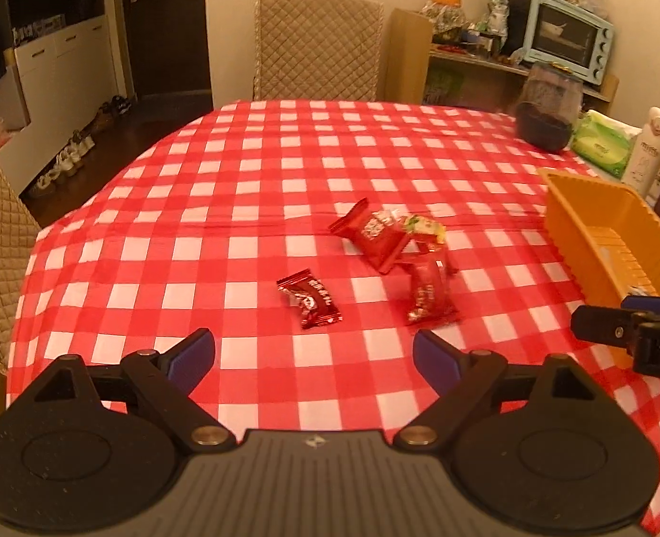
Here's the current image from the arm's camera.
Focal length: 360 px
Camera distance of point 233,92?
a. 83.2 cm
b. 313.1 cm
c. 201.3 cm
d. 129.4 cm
d
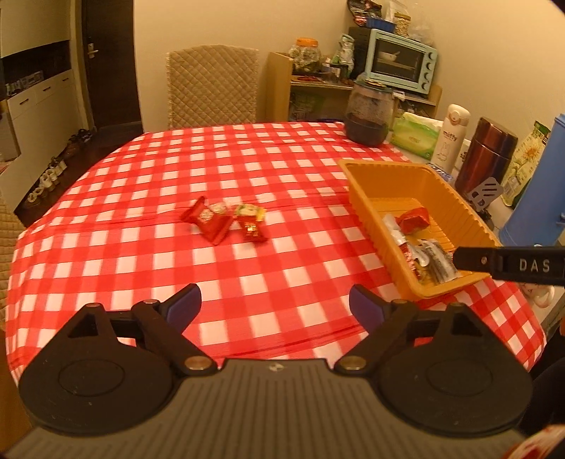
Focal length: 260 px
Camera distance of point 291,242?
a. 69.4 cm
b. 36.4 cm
b
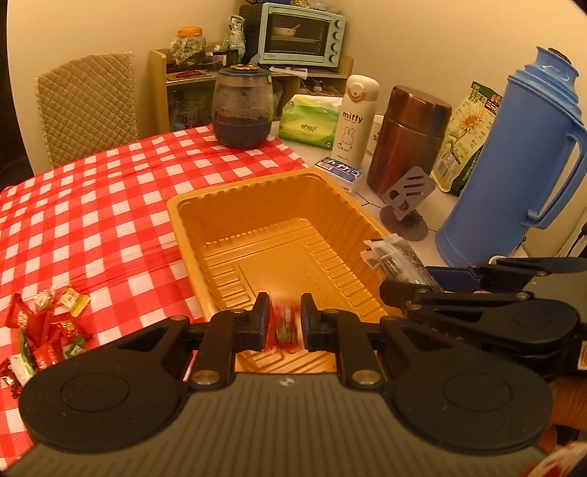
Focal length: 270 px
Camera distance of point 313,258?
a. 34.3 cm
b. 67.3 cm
a
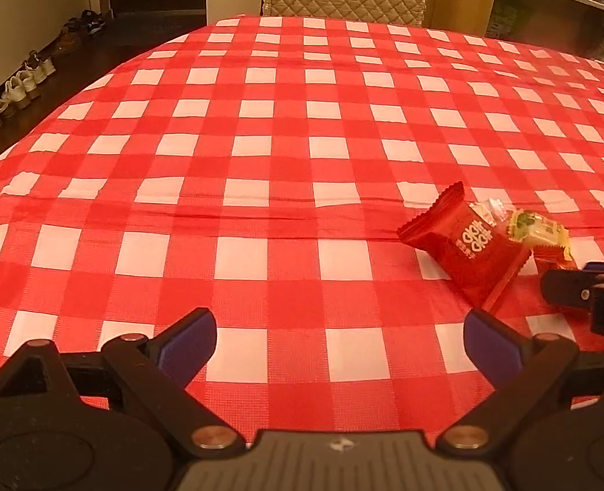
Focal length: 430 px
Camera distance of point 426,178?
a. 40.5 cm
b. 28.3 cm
b
